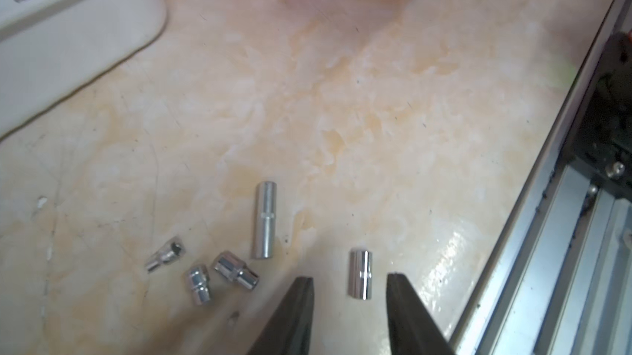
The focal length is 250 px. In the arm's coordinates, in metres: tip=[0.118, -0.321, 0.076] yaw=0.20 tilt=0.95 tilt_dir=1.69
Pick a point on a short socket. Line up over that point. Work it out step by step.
Short socket: pixel (360, 275)
Going straight down, the gripper lands at: (335, 286)
Offset right in the picture ≈ 0.016 m
Offset up in the picture ≈ 0.006 m
Picture right, in the arm's axes = (cos(yaw), sin(yaw)) = (cos(0.20), sin(0.20)) = (0.980, 0.199)
Picture up, in the arm's axes = (-sin(yaw), cos(yaw)) = (-0.199, 0.980)
Move = offset right * picture right + offset up * picture up = 0.016 * (0.980, 0.199) + 0.006 * (-0.199, 0.980) = (0.014, 0.009) m
Target = tip + move = (0.118, -0.321) + (0.014, 0.009) = (0.132, -0.312) m
Length of the move = sqrt(0.014^2 + 0.009^2) = 0.017 m
Lined up before the move (within 0.02 m)? 0.017 < 0.02, so yes
